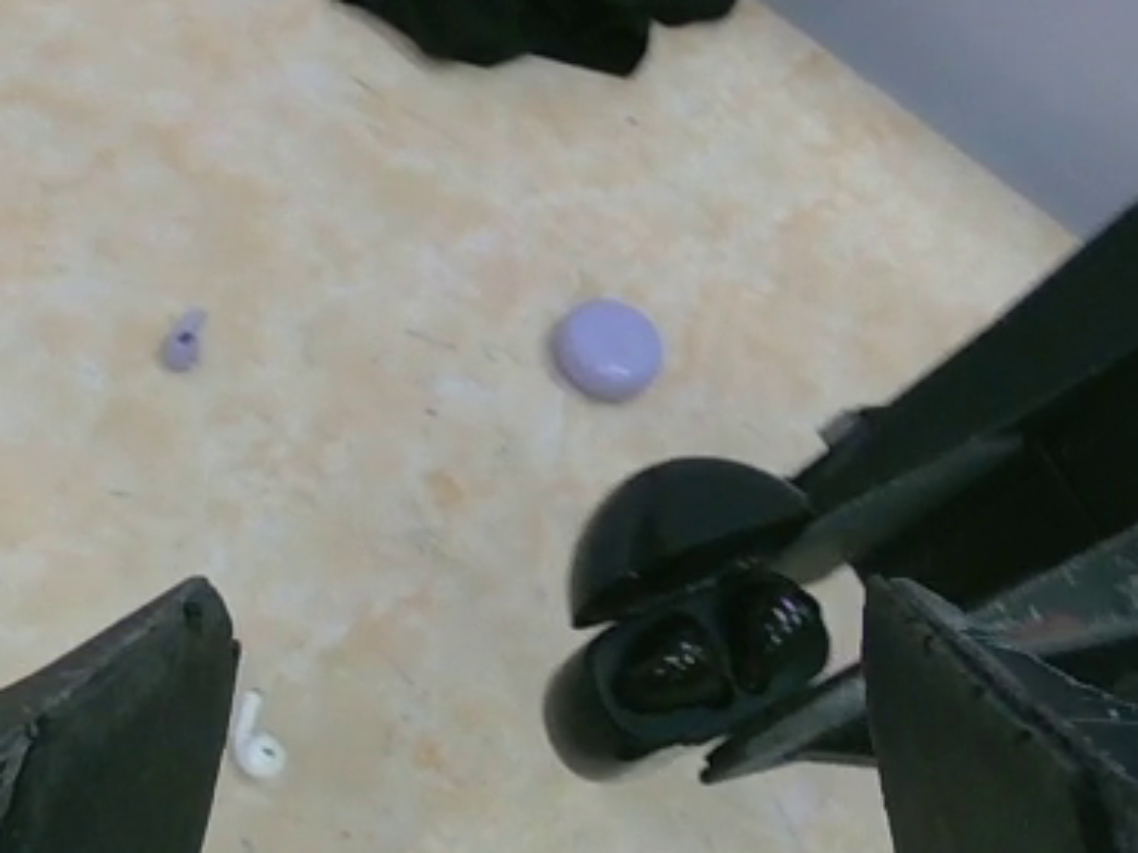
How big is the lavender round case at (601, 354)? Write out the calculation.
True size ≈ 5.3 cm
Opposite edges: (567, 389), (645, 311)
Apparent size = √((645 − 567)² + (389 − 311)²) = 110 px
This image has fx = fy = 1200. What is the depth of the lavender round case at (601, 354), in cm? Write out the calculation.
Depth = focal length × true size ÷ apparent size = 1200 × 5.3 ÷ 110 = 57.8 cm
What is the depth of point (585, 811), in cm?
44.0
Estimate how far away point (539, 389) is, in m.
0.537
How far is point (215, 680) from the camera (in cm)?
14.3
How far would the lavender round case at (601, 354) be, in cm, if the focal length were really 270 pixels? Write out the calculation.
Depth = focal length × true size ÷ apparent size = 270 × 5.3 ÷ 110 = 13.0 cm
